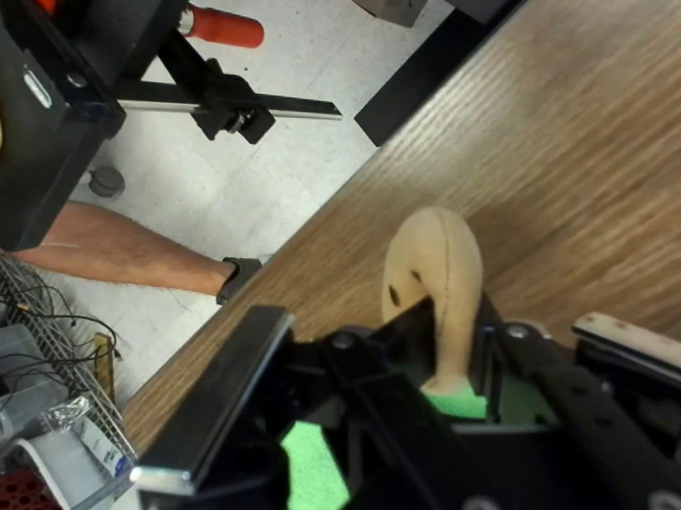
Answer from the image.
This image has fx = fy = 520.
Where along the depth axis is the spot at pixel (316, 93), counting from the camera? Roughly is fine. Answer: 90 cm
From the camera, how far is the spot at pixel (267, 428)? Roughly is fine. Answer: 11 cm
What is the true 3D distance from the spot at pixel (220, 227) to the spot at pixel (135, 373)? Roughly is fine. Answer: 48 cm
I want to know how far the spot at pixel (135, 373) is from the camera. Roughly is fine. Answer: 130 cm
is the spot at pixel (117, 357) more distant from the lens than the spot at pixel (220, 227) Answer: yes
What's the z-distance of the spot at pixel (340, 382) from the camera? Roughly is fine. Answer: 11 cm
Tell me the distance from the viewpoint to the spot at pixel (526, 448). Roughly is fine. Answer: 9 cm
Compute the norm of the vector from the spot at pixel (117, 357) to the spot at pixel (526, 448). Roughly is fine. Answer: 139 cm
